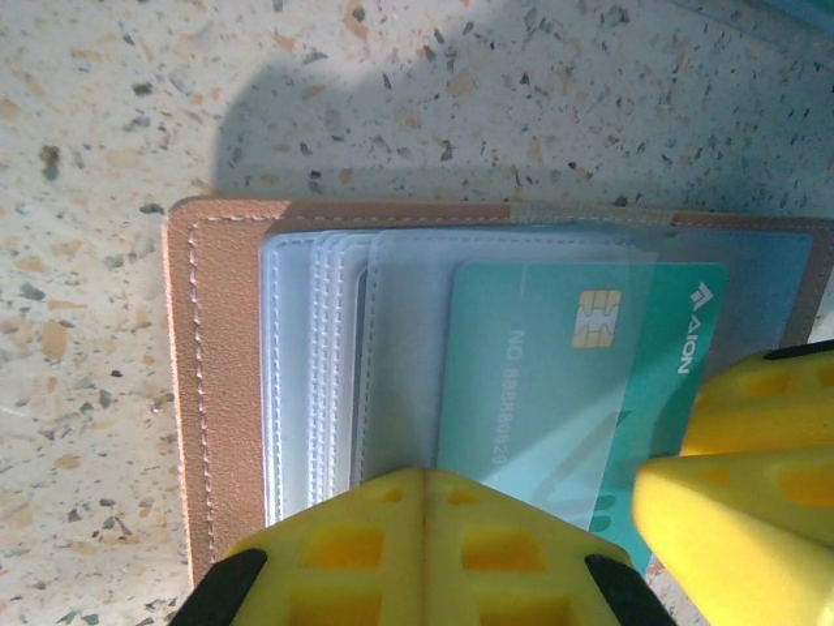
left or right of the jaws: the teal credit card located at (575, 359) right
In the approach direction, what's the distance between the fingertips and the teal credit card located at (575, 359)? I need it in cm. ~1.3 centimetres
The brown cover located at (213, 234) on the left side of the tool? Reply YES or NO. YES
